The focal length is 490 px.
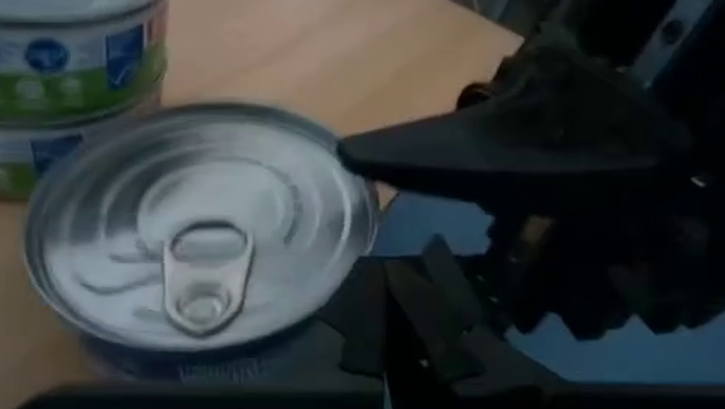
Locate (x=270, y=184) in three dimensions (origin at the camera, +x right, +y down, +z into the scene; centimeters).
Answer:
(-2.5, -0.5, 12.9)

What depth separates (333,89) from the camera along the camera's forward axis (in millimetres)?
257

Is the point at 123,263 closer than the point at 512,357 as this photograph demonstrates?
No

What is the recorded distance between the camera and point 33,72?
0.388 feet

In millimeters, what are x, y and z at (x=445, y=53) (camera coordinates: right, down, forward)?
(55, -101, 327)

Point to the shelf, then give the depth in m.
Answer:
(311,17), 0.306 m

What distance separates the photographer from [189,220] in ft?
0.388

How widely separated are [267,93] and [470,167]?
143 millimetres

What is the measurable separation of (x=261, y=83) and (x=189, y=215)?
0.136 metres

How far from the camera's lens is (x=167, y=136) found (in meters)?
0.131

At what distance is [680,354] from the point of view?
40.9 cm

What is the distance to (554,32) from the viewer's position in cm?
15.6

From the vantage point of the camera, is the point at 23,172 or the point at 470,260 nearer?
the point at 23,172

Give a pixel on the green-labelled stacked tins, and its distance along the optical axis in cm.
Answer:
[18, 54], 11.4 cm

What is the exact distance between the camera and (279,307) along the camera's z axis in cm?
10.9

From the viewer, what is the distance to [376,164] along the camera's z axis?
120 mm

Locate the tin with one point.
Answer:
(203, 235)

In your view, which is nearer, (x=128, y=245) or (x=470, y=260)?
(x=128, y=245)

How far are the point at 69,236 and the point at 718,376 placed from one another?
1.582 ft
